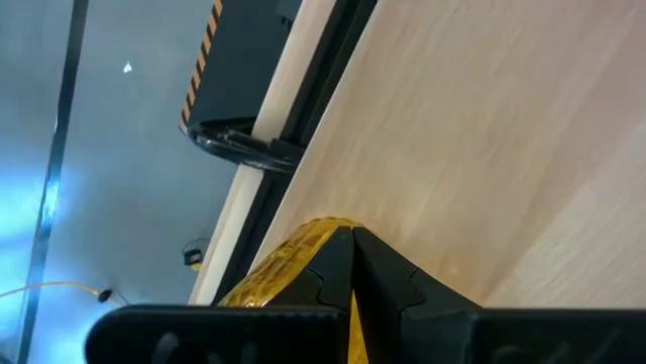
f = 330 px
I'd like to know the distance between the surface at (44, 282) and the surface at (118, 61).
135.1 centimetres

I'd like to know the distance between the surface at (451, 25) and the surface at (502, 127).
4.7 centimetres

I'd like to know the distance between the surface at (70, 220) and the surface at (572, 291).
201.0 centimetres

